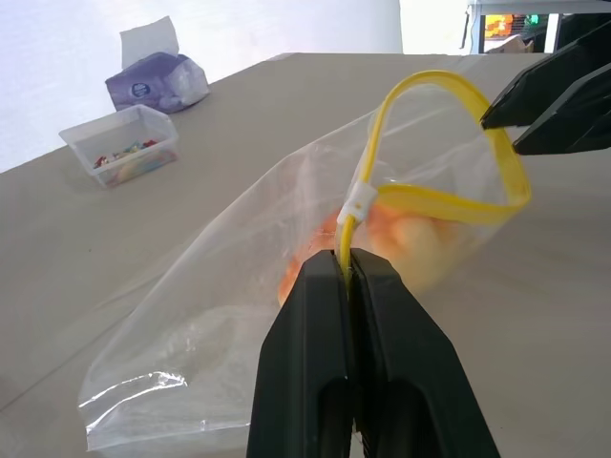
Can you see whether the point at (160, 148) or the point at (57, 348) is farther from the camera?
point at (160, 148)

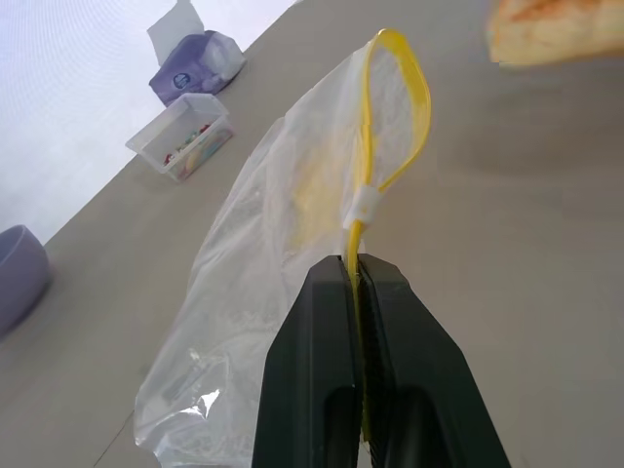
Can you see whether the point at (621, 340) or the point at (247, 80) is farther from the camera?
point at (247, 80)

